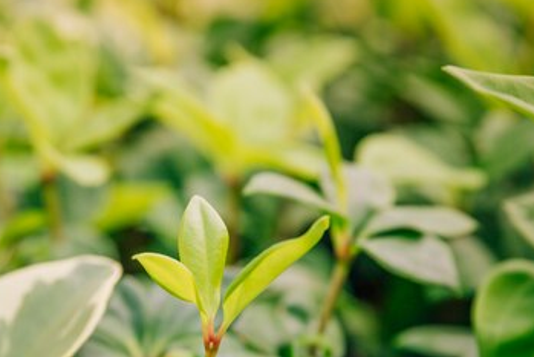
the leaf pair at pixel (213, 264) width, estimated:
3.2 centimeters
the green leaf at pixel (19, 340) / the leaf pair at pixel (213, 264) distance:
7.1 centimeters
